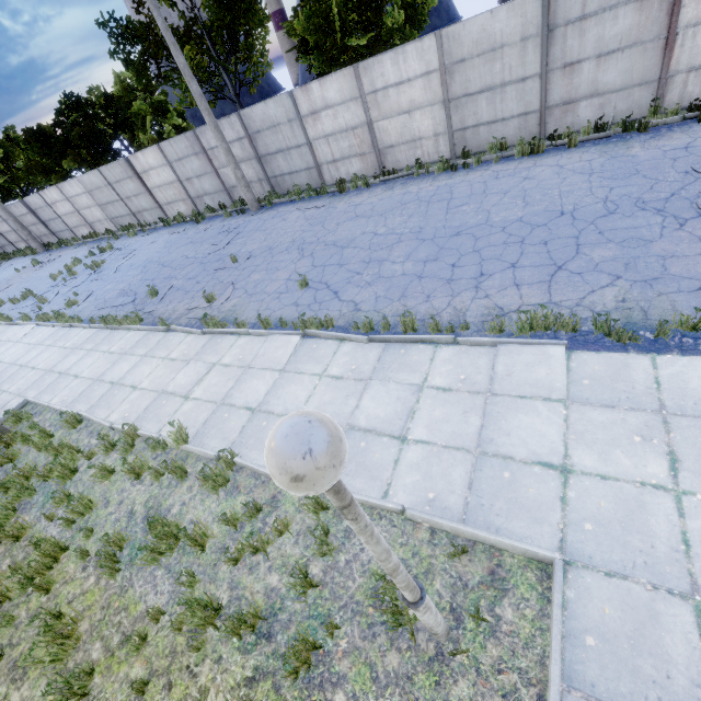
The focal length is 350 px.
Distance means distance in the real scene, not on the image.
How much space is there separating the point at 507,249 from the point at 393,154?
27.4ft

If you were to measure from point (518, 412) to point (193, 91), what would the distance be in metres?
16.4

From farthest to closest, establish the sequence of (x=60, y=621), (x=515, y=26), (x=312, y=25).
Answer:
(x=312, y=25), (x=515, y=26), (x=60, y=621)

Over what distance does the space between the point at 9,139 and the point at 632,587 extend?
4940cm

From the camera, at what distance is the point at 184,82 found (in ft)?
52.7

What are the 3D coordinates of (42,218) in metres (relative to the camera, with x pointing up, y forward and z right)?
(10.36, 27.52, -24.21)

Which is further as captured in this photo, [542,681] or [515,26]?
[515,26]

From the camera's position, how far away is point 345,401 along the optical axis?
6051 mm

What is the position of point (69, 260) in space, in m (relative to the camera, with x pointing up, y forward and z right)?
(5.91, 22.91, -18.36)

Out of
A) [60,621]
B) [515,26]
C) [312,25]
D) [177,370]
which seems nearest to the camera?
[60,621]

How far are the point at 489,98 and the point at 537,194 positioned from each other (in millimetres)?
4751

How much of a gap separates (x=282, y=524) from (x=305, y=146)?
15.2m

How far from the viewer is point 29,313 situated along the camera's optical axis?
16625 mm

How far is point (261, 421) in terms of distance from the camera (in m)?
6.37

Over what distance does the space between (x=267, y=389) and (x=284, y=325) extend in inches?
75.4

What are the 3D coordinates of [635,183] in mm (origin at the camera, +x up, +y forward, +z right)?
(3820, 8016, 6525)

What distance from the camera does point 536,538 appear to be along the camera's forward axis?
12.3 ft

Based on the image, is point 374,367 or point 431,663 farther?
point 374,367

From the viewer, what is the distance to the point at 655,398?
4395 mm

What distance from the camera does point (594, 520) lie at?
3.69 meters

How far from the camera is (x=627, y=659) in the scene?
292 centimetres

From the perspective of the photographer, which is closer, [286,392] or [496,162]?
[286,392]

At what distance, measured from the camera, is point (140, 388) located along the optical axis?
28.0 feet
